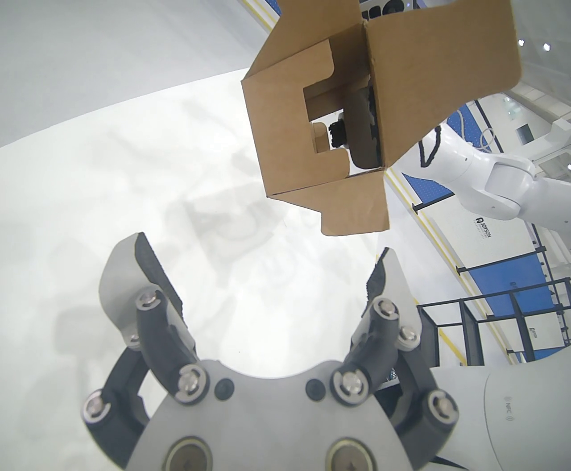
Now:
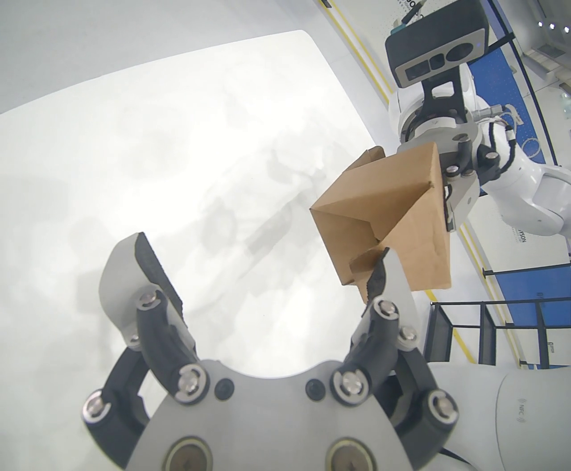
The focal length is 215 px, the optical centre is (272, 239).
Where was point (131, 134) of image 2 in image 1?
[85, 179]
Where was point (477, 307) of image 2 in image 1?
[456, 304]
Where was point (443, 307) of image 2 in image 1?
[425, 308]
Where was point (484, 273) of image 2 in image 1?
[458, 270]
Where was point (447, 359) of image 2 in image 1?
[437, 360]
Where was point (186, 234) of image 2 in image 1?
hidden
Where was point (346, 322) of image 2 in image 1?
[328, 342]
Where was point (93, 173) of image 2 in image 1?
[45, 223]
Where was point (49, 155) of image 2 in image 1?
out of view
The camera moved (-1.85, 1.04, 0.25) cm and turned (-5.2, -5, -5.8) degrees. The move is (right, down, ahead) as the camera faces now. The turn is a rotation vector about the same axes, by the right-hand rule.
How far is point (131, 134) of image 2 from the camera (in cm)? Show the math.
In image 1: (85, 179)
Lens distortion: too large to triangulate
Estimated depth: about 22.5 cm
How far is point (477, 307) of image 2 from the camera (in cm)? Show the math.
In image 1: (456, 304)
Lens distortion: too large to triangulate
Estimated depth: about 231.6 cm
